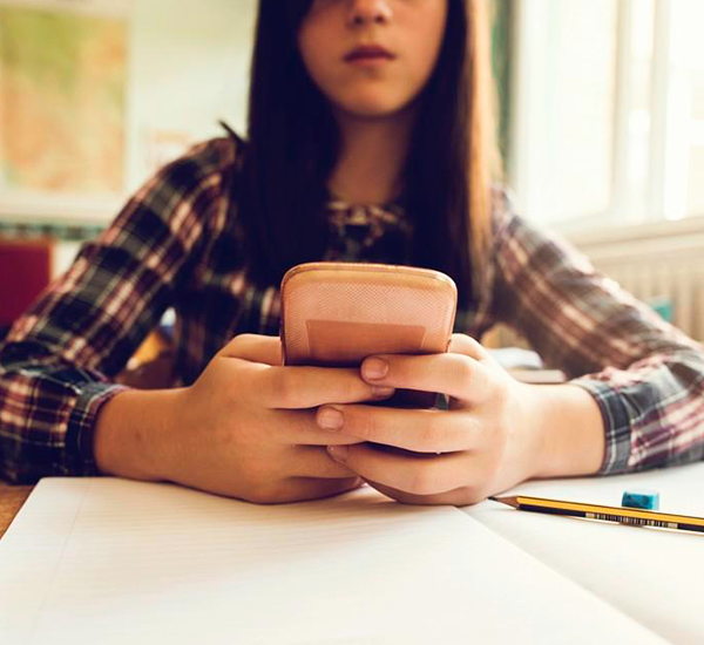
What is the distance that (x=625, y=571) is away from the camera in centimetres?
31

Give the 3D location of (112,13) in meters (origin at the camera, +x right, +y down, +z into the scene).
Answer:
(-0.98, -1.26, 2.83)

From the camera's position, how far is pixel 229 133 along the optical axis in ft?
2.81

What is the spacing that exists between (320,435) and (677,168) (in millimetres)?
1582

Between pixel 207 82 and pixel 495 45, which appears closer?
pixel 495 45

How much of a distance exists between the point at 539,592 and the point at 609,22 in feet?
6.71

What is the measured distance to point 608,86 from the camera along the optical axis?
1.96 m

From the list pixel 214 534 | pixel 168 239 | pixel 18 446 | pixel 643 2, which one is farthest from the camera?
pixel 643 2

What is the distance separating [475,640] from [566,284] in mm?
620

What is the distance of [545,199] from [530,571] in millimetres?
2155

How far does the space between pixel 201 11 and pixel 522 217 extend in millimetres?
2506

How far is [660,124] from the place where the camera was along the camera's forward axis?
64.9 inches

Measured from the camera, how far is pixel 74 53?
280cm

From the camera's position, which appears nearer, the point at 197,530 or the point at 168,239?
the point at 197,530

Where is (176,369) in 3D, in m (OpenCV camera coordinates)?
(-0.22, 0.06, 0.85)

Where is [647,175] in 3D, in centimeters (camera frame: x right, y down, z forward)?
(72, -36, 170)

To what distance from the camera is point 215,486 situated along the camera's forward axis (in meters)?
0.44

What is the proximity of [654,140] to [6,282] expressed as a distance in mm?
2241

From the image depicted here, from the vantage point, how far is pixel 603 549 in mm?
345

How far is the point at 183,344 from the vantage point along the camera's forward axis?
0.83m

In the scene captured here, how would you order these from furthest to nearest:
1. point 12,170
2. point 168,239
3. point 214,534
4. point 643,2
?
1. point 12,170
2. point 643,2
3. point 168,239
4. point 214,534

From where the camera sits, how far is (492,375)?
42 cm

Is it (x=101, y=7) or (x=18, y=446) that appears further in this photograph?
(x=101, y=7)
